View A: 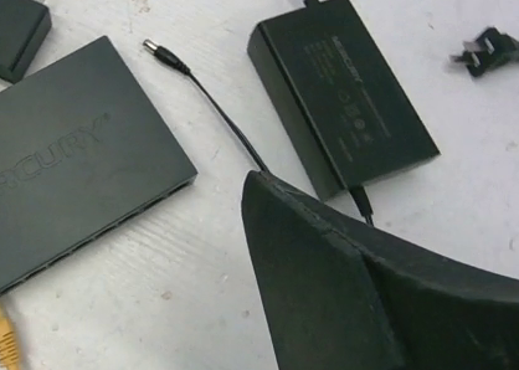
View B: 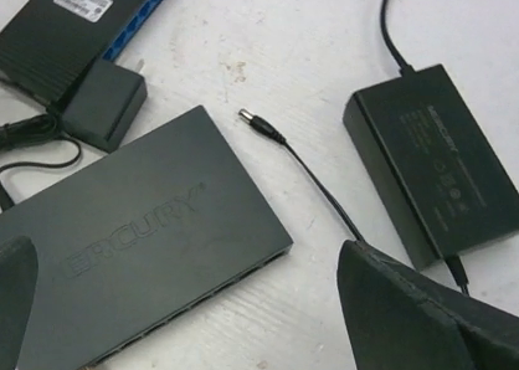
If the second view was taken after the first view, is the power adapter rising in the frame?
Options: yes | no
no
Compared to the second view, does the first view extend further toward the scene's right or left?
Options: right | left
right
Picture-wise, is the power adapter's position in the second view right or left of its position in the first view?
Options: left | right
right
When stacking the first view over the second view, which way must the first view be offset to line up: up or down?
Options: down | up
down
